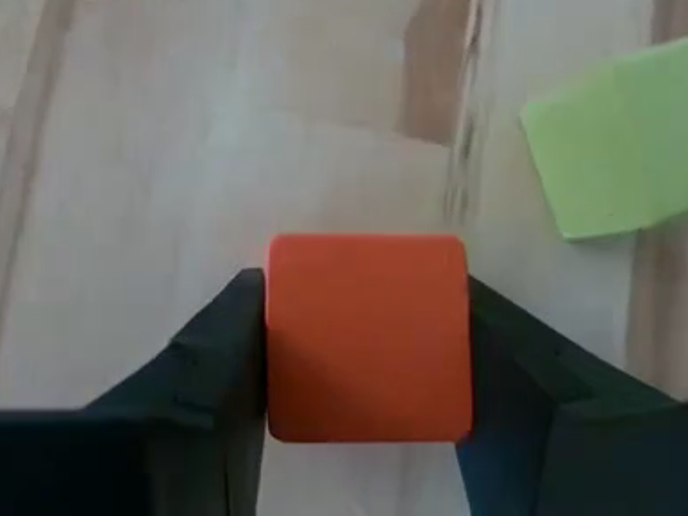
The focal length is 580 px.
- Discarding the one that sits higher in the picture, which of the orange block seen at column 367, row 341 or the yellow-green cube seen at column 660, row 129 is kept?
- The orange block.
- Suppose a toy car drives from the yellow-green cube seen at column 660, row 129 straight to the photo's right side. Does it have to cross the middle of the photo?
- No.
- Someone behind the camera has a finger on the orange block seen at column 367, row 341. Should I tell them to slide it right or left to reach the yellow-green cube seen at column 660, row 129?
- Right.
